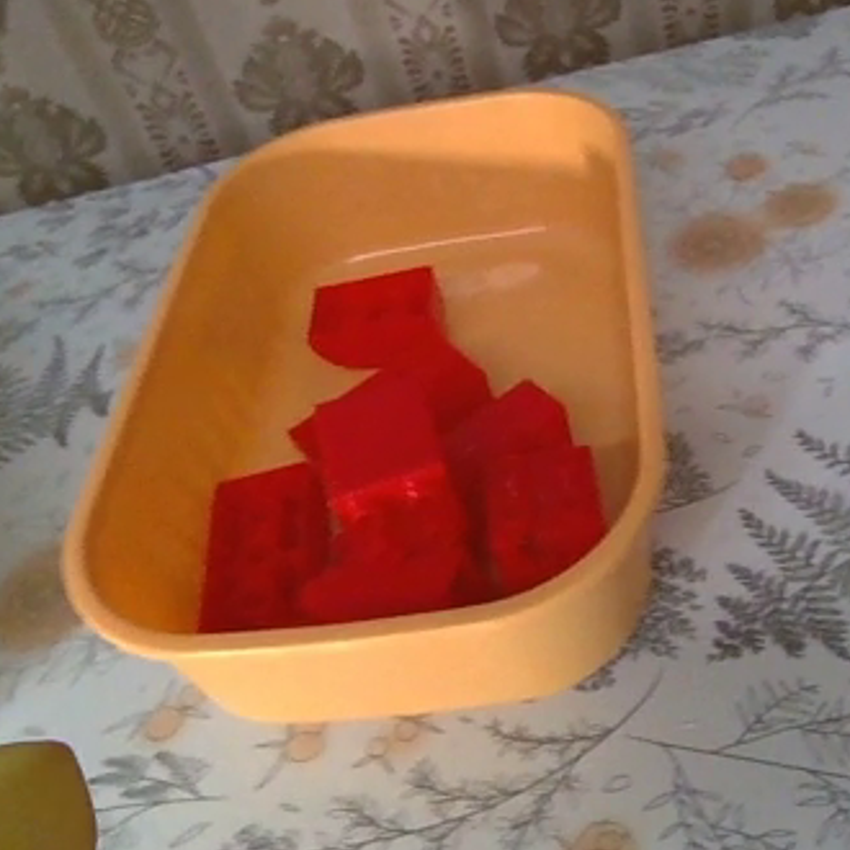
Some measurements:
(1) How far should the end effector advance along its axis to be level with the orange tub at (x=264, y=652)?
Solution: 121 mm
(2) The orange tub at (x=264, y=652) sits on which side of the fingers, left or right?
Solution: left
